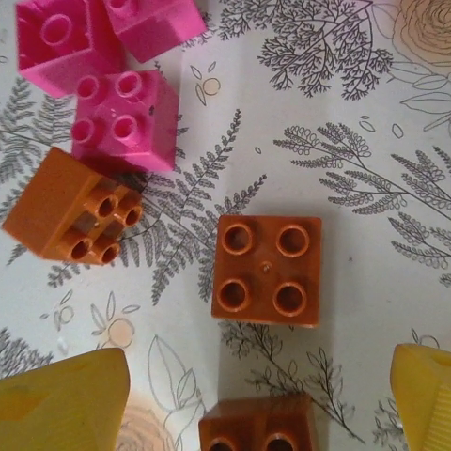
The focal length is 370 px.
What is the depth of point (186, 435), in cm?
12.3
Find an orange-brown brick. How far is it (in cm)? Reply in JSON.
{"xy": [69, 216], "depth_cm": 11.2}
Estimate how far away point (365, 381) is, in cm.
11.5
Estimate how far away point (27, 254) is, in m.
0.148
